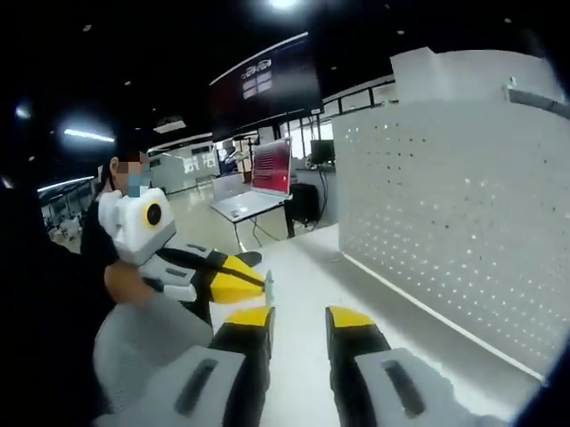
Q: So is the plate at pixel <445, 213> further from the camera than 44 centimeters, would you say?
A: no
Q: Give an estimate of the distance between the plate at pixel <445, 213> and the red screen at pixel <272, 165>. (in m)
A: About 0.713 meters, straight-line.
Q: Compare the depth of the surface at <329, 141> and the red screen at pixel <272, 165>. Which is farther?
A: Looks like the surface at <329, 141>.
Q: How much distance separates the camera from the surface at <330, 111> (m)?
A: Estimated at 4.227 meters.
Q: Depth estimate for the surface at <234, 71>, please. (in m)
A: The surface at <234, 71> sits about 0.640 meters away.
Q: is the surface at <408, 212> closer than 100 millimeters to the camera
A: no
